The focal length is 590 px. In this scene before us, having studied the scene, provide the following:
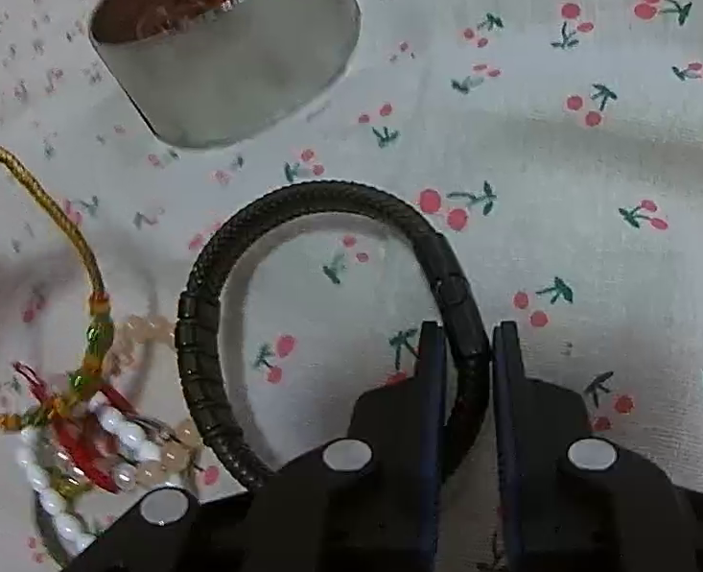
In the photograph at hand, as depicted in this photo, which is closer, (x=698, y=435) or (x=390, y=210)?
(x=698, y=435)

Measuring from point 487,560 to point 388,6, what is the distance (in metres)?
0.19

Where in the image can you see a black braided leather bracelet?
[314, 314]

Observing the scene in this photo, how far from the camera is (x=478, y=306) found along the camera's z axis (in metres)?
0.13

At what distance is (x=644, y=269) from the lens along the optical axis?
125 millimetres

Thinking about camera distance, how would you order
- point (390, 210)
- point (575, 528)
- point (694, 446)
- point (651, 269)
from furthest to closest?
point (390, 210) → point (651, 269) → point (694, 446) → point (575, 528)

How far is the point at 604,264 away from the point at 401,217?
50 millimetres

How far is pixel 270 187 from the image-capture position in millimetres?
173

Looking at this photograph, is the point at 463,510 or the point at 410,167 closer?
the point at 463,510

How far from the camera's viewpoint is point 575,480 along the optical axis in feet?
0.24

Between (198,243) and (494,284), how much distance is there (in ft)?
0.30

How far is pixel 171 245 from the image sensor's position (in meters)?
0.18

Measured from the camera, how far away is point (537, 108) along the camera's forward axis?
0.462 ft

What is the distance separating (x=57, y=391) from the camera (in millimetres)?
188

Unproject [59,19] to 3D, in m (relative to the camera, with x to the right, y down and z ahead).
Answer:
(-0.183, -0.148, 0.298)

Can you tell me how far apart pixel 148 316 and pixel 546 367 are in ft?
0.40

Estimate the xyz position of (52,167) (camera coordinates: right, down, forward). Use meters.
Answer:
(-0.133, -0.045, 0.231)

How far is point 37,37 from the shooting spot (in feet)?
0.99
